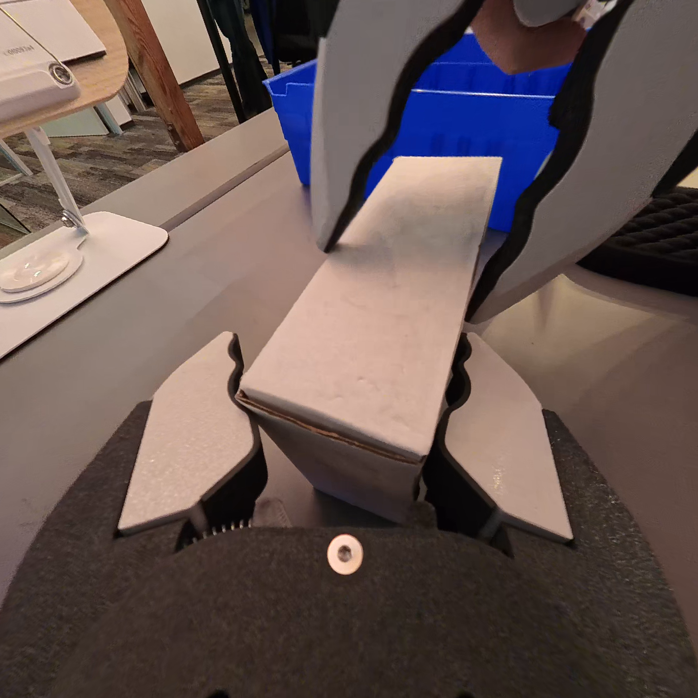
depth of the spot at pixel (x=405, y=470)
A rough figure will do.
around 7 cm
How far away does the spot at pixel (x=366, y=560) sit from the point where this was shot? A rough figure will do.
around 5 cm
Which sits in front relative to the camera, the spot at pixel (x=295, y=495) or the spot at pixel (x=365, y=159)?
the spot at pixel (x=365, y=159)
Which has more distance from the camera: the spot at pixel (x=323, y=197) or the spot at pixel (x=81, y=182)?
the spot at pixel (x=81, y=182)
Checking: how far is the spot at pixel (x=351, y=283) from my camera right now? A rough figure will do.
around 10 cm
